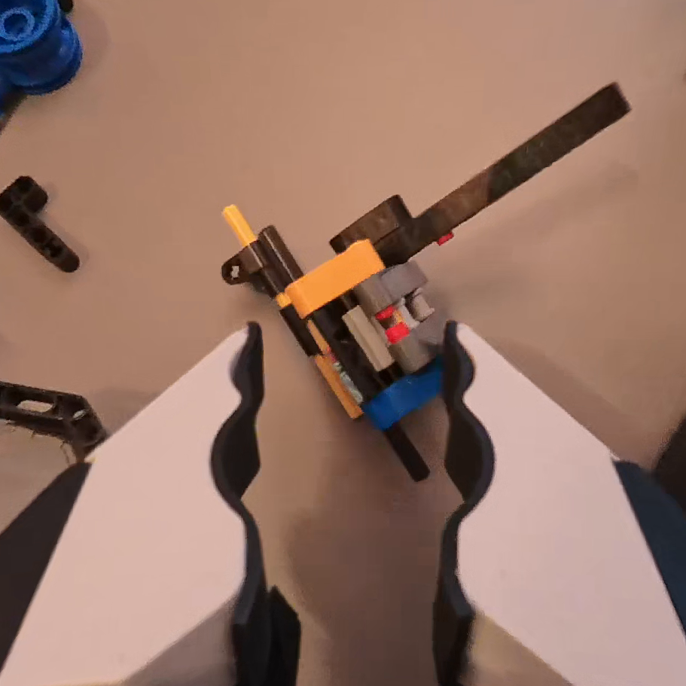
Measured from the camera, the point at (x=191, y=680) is 6.5 centimeters away.
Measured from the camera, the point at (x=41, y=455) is 15.1 centimeters away.
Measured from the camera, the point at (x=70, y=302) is 19.7 centimeters away.
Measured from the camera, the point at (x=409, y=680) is 16.3 centimeters away.
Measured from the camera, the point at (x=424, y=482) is 17.7 centimeters away.
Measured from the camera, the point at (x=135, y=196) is 20.6 centimeters away.
